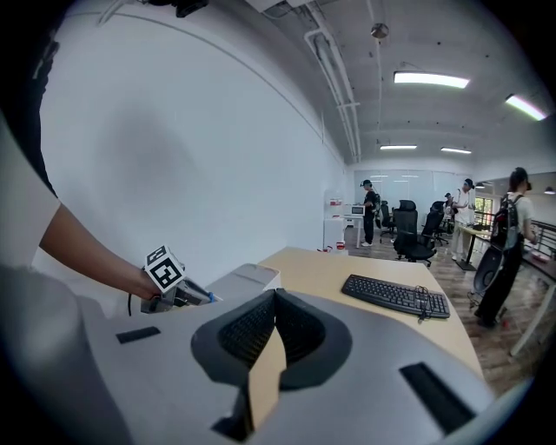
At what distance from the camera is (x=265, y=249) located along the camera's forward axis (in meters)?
0.871

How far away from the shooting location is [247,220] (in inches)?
28.65

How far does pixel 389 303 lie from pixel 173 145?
0.983 m

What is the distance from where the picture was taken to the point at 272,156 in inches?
34.44

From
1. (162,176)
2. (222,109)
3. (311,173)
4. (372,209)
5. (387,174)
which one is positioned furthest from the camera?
(387,174)

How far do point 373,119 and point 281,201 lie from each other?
4351 mm

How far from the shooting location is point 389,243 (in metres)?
2.811

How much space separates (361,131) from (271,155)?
4.550 metres

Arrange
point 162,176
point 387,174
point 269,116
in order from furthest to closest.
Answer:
point 387,174 → point 269,116 → point 162,176

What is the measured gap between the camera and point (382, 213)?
3.429 meters

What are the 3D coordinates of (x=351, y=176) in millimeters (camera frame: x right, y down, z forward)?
(2785, -1862, 4443)

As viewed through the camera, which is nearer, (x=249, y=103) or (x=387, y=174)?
(x=249, y=103)

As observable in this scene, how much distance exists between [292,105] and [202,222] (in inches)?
54.81

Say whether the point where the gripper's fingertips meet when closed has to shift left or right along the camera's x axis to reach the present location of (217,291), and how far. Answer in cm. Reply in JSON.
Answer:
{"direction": "left", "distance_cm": 20.3}

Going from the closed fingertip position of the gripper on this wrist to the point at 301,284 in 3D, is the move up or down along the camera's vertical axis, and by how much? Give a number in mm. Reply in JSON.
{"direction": "down", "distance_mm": 218}

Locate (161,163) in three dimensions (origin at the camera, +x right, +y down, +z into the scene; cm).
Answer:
(-41.7, -21.9, 35.2)

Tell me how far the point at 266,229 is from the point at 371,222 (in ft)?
10.041

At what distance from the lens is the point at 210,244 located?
55.0 centimetres

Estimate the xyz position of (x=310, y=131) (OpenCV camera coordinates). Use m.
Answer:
(0.418, -1.197, 1.453)

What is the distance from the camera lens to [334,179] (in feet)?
8.365

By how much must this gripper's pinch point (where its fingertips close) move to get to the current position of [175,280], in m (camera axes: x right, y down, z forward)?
(-0.211, 0.064, 0.118)

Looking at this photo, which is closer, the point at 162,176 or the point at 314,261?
the point at 162,176

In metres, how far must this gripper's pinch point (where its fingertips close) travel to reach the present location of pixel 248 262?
0.679

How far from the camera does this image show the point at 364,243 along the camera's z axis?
2.897 meters

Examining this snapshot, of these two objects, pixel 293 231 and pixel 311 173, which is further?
pixel 311 173

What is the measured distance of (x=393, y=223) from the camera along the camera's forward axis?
3314 mm

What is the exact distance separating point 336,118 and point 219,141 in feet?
11.450
